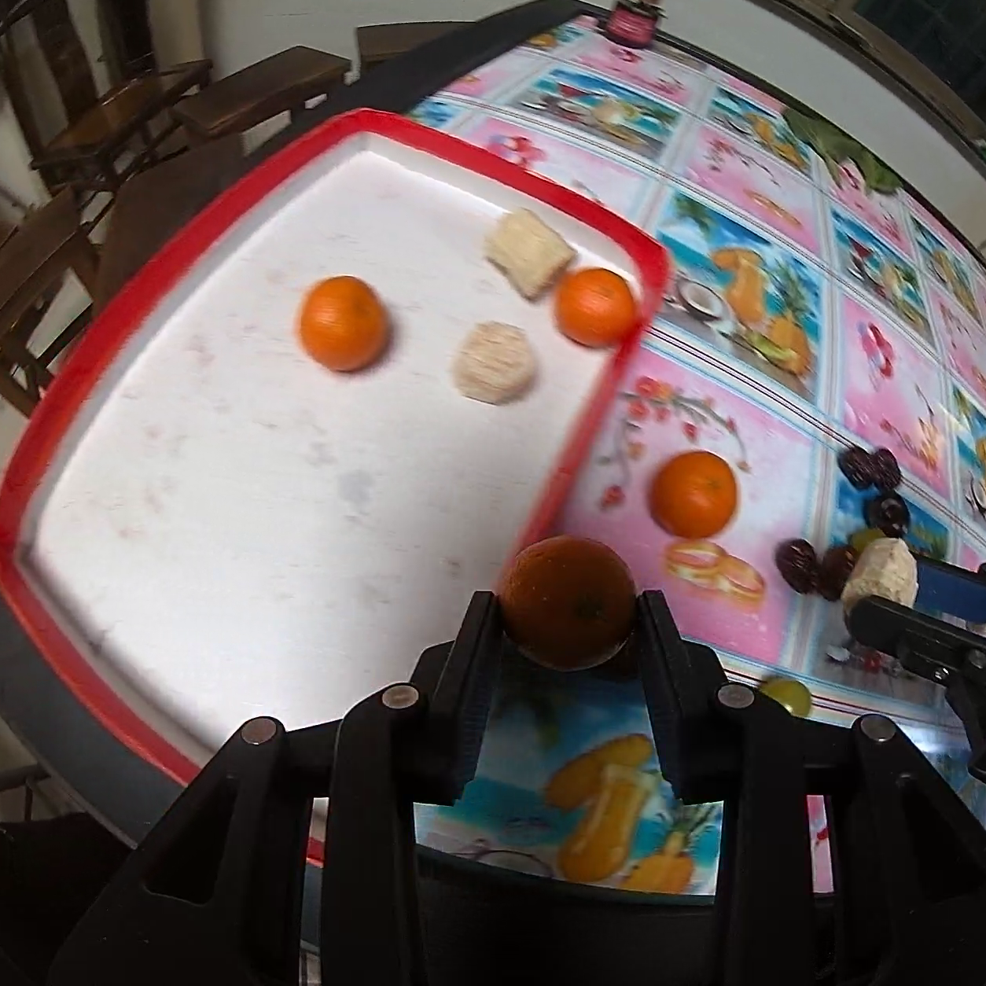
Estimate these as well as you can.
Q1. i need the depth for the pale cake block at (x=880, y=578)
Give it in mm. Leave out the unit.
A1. 131

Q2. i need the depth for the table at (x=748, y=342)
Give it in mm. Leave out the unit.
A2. 258

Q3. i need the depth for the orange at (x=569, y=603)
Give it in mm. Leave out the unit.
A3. 109

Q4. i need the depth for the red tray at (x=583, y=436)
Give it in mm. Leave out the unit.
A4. 181

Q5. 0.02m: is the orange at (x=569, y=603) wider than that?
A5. Yes

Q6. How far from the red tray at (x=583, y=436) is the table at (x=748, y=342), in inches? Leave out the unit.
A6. 5.5

